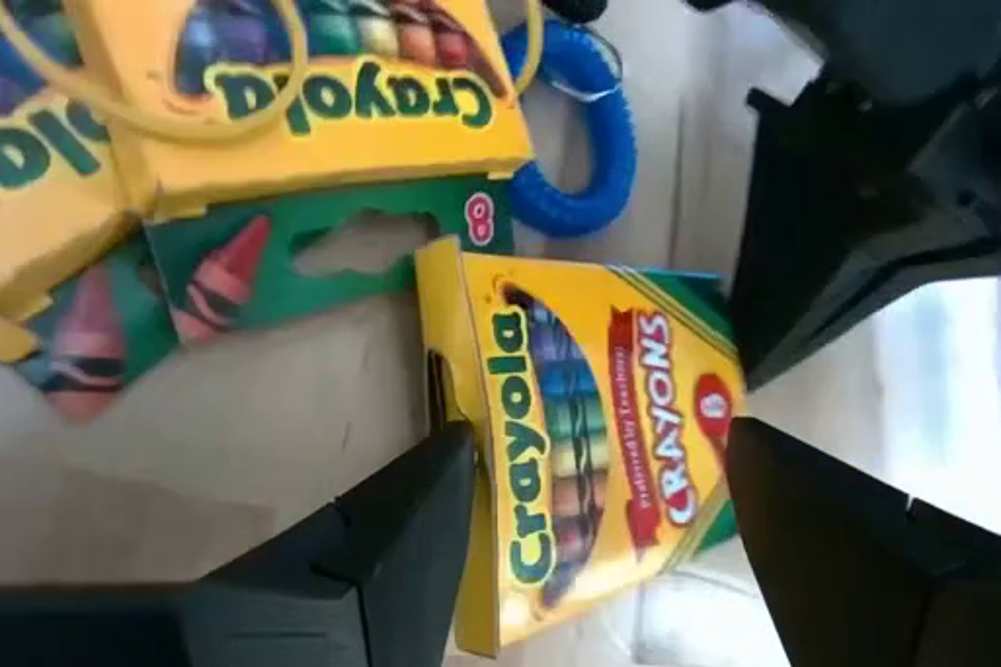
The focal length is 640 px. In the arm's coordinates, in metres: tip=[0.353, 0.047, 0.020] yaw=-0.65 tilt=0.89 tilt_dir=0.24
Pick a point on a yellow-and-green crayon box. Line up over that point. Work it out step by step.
Yellow-and-green crayon box: pixel (590, 439)
Where the gripper would land: (558, 466)
Offset right in the image ~ 0.009 m
Offset up in the image ~ 0.005 m
Image right, in the arm's axes = (cos(yaw), sin(yaw)) = (cos(-0.65), sin(-0.65)) = (0.796, -0.605)
Image up, in the arm's axes = (-sin(yaw), cos(yaw)) = (0.605, 0.796)
Move = offset right * image right + offset up * image up = 0.009 * (0.796, -0.605) + 0.005 * (0.605, 0.796) = (0.010, -0.001) m
Goal = tip + move = (0.353, 0.047) + (0.010, -0.001) = (0.363, 0.046) m
Length of the move = sqrt(0.010**2 + (-0.001)**2) = 0.010 m
Already lined up (within 0.02 m)? 0.010 < 0.02, so yes
